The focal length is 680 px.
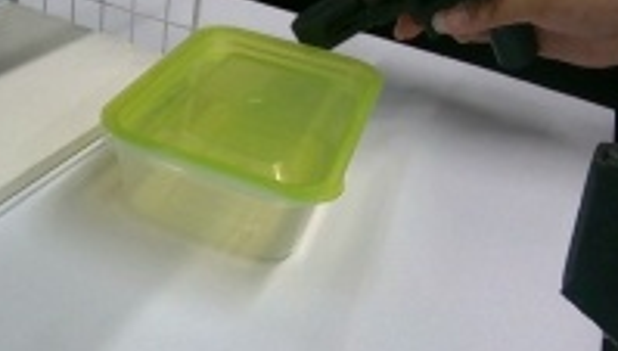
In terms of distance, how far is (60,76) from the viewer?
38.5cm

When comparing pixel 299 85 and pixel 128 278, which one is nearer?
pixel 128 278

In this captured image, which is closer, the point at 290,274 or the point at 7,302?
the point at 7,302

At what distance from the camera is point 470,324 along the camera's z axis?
1.012ft

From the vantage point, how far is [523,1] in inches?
15.66

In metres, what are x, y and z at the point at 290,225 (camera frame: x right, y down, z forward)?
(-0.010, 0.022, 0.308)

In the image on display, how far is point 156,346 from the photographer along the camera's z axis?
256 millimetres

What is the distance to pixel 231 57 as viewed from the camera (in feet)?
1.279

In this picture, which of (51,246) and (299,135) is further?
(299,135)

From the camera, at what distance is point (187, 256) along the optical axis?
0.302 m

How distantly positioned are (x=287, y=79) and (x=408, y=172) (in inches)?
3.42

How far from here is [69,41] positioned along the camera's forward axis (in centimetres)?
42.4

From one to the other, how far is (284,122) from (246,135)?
0.022m

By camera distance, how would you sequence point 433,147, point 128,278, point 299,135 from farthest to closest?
1. point 433,147
2. point 299,135
3. point 128,278

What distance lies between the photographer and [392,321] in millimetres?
299

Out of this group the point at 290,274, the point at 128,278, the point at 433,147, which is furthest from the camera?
the point at 433,147

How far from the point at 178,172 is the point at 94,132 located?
0.076 metres

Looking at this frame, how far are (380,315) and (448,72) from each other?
0.281 metres

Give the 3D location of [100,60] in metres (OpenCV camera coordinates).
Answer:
(-0.132, -0.073, 0.411)

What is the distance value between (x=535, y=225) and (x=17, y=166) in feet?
0.879

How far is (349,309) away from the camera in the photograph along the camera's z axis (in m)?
0.299

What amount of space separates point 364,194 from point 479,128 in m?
0.125

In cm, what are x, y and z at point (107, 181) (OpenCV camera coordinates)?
(-10.3, 0.3, 33.3)
